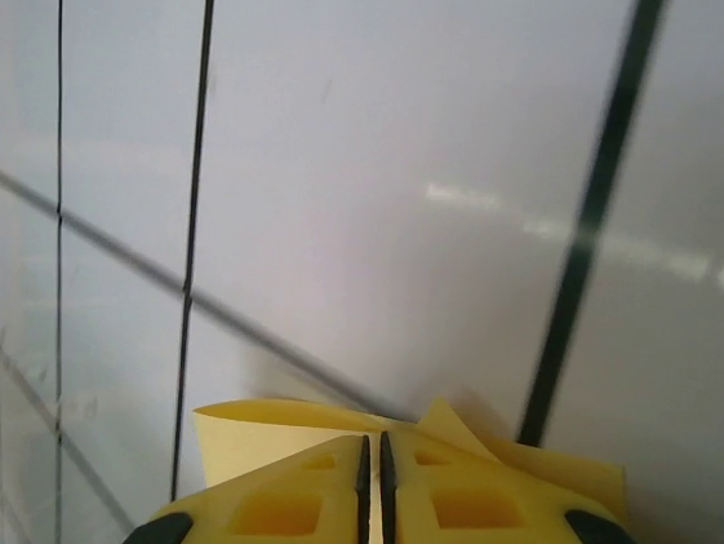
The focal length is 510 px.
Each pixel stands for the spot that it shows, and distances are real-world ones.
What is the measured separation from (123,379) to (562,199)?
0.524 ft

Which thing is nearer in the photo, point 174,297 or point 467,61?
point 467,61

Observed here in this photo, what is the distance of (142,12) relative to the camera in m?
0.145

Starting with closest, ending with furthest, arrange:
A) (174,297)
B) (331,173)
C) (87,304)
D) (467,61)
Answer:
(467,61), (331,173), (174,297), (87,304)

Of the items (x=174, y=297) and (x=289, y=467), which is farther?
(x=174, y=297)

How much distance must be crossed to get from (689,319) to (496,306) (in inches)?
1.03

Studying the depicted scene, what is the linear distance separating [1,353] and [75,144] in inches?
6.45

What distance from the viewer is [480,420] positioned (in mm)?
83

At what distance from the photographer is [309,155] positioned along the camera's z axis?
105 mm

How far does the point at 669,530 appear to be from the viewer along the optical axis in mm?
66

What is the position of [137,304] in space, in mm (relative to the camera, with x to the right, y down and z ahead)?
(-72, 10, 164)

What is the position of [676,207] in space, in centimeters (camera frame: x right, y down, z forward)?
(3.9, -0.8, 6.2)

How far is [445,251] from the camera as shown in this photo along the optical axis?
8.5 centimetres

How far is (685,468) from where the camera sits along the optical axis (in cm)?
6.4

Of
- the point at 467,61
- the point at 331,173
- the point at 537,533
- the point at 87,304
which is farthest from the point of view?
the point at 87,304

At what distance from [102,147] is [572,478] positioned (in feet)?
0.554

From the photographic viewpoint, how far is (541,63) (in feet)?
0.234

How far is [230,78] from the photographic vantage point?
120 mm

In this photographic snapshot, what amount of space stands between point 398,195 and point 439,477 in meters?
0.047

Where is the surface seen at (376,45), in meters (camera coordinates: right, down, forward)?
(0.003, -0.040, 0.091)

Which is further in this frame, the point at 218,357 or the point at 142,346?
the point at 142,346

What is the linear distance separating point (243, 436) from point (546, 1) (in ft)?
0.343

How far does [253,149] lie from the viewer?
11.7 cm
